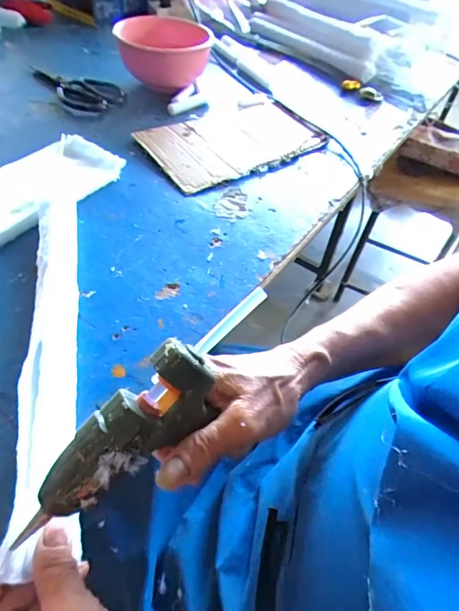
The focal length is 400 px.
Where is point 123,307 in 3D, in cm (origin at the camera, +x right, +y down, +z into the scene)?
(-9.5, 0.2, 36.0)

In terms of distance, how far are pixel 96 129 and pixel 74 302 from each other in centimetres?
34.0

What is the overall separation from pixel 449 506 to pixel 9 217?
1.389 feet

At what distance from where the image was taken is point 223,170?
509mm

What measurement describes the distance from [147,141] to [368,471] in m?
0.487

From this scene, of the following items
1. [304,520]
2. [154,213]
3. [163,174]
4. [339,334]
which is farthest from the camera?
[163,174]

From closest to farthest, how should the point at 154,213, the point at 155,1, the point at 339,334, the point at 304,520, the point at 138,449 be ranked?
the point at 138,449 < the point at 304,520 < the point at 339,334 < the point at 154,213 < the point at 155,1

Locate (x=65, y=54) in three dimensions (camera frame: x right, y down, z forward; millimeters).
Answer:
(-297, -453, 723)

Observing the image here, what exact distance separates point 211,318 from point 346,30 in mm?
706

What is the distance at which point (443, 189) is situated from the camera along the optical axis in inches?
35.73

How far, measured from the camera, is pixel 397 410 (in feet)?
0.580

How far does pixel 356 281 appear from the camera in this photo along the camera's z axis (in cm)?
135.6

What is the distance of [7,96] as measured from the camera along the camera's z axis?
600 millimetres

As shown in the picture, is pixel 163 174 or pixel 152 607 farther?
pixel 163 174

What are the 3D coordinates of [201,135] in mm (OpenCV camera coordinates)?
(-39, -237, 559)

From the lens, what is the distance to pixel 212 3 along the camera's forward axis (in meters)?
0.886

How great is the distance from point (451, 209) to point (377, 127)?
1.272ft

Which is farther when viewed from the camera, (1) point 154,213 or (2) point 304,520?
(1) point 154,213

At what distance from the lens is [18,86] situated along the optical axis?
0.624 meters

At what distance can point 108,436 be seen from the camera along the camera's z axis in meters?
0.201

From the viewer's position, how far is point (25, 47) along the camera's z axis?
2.381ft

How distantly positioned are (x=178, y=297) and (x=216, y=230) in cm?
10.4

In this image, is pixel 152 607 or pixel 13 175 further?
pixel 13 175
